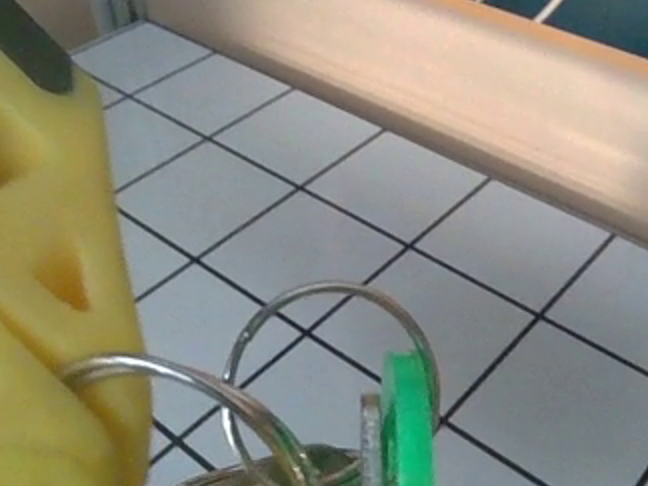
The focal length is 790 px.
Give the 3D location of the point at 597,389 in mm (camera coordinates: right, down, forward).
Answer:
(153, 82, 431)

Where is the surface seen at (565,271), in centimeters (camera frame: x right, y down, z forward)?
(15.6, 1.8, 50.3)

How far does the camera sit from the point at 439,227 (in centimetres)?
54.0

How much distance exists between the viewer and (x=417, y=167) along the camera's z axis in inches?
23.36

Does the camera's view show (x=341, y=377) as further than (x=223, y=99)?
No

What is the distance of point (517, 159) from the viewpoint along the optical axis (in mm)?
587

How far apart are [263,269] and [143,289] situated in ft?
0.251

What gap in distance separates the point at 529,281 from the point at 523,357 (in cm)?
6.5

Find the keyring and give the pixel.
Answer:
(309, 365)

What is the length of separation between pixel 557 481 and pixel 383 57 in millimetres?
367

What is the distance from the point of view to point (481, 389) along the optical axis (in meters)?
0.434

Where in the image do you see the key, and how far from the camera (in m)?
(409,475), 0.059 m

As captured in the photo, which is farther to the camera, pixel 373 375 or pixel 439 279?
pixel 439 279

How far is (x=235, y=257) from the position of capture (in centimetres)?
52.5

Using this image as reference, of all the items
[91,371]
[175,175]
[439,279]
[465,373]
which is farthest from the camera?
[175,175]

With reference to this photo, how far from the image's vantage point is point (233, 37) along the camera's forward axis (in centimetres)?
74.9

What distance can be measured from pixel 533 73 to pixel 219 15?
0.331 meters

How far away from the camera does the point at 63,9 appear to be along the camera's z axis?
0.789 metres

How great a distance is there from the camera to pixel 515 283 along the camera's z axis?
49.7 cm
